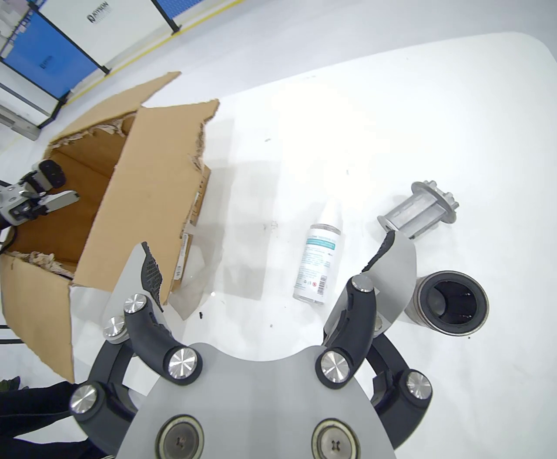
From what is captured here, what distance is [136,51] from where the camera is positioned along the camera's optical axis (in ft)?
8.849

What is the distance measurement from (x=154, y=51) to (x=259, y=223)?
10.729 ft

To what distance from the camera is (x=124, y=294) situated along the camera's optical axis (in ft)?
0.286

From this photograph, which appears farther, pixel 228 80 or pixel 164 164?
pixel 228 80

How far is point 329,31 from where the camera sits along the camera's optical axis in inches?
53.91

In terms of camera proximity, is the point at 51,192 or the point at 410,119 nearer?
the point at 410,119

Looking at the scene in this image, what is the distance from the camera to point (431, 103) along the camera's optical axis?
0.281 meters

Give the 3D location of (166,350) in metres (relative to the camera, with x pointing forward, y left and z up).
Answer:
(0.063, 0.031, -0.039)

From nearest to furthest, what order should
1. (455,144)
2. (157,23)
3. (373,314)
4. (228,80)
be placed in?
(373,314)
(455,144)
(228,80)
(157,23)

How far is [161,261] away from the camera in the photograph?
7.47 inches

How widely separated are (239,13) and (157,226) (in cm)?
270.7

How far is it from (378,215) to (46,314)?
0.418 meters

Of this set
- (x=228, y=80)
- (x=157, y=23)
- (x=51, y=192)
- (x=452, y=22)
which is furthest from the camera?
(x=157, y=23)

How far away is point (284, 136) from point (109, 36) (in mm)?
3756

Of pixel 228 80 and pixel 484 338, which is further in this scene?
pixel 228 80

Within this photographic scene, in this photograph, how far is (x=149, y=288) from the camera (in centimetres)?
9.2

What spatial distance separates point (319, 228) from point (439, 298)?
0.150m

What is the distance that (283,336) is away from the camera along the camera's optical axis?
266mm

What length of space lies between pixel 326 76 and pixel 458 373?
0.472 m

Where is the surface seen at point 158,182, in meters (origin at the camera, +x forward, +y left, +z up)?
(0.221, 0.116, 0.042)

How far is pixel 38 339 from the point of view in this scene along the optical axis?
22.8 centimetres

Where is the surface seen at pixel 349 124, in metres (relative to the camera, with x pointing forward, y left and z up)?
(0.326, -0.131, 0.157)

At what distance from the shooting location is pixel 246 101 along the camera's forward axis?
44.1 centimetres
